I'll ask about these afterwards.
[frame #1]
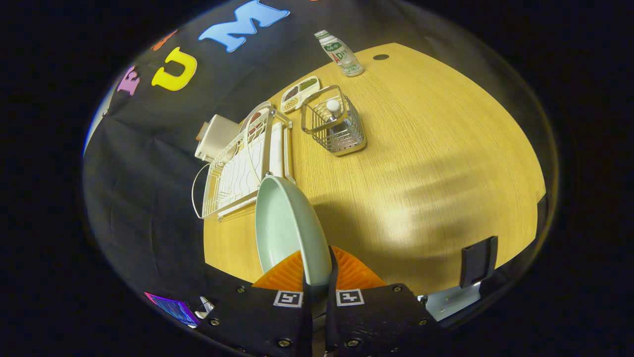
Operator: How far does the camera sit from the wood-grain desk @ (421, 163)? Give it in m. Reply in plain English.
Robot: That's 0.200 meters.
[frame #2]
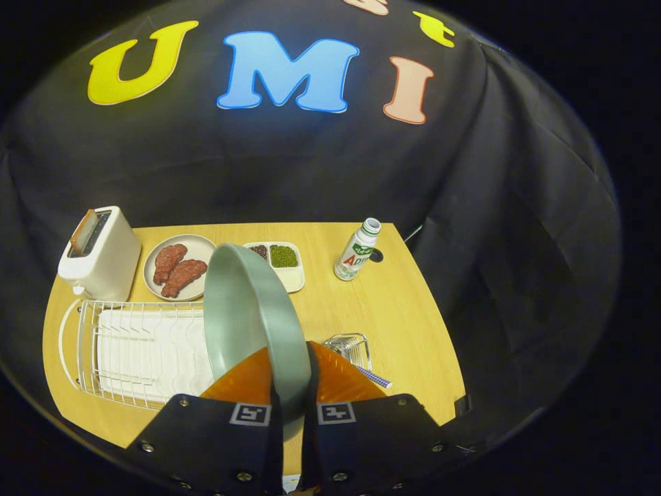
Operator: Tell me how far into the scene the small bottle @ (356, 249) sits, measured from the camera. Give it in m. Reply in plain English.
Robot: The camera is 0.482 meters from the small bottle @ (356, 249).
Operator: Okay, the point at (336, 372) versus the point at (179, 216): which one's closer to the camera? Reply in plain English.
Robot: Going with the point at (336, 372).
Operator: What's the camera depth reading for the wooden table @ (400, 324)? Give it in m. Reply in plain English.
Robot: It's 0.519 meters away.
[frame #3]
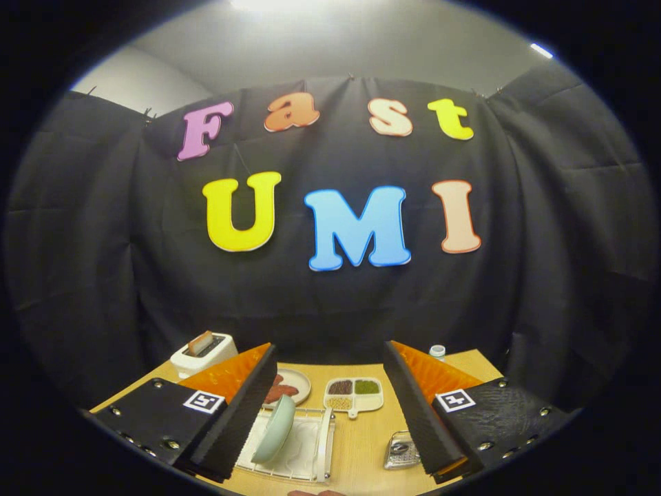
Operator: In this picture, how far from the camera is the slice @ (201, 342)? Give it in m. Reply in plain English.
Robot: Close to 0.490 meters.
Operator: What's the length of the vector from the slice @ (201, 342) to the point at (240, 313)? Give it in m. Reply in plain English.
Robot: Roughly 0.247 meters in a straight line.
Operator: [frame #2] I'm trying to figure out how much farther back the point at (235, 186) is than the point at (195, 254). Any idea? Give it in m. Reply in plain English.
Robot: The point at (235, 186) sits 0.110 meters further back.
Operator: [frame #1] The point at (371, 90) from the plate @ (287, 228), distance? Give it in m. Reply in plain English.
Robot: The distance is about 0.377 meters.
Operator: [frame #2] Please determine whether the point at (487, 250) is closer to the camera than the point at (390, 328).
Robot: No
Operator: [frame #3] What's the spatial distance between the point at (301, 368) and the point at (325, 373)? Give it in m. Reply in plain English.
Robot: Roughly 0.086 meters.
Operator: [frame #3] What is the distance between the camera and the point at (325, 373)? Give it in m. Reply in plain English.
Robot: About 0.605 meters.
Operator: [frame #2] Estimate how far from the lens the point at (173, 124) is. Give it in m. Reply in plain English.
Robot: The camera is 0.367 meters from the point at (173, 124).
